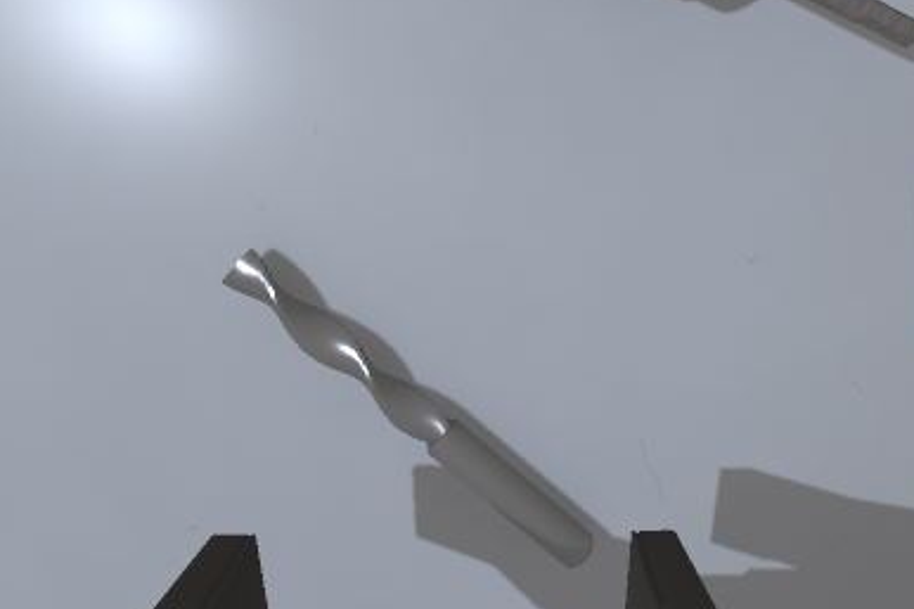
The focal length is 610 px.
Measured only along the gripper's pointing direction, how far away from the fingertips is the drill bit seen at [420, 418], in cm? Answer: 3.3 centimeters.
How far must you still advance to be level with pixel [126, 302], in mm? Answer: 45 millimeters.
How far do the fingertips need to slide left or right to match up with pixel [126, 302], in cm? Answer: Left: 7.5 centimeters.
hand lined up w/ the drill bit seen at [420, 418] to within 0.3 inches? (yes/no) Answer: No.
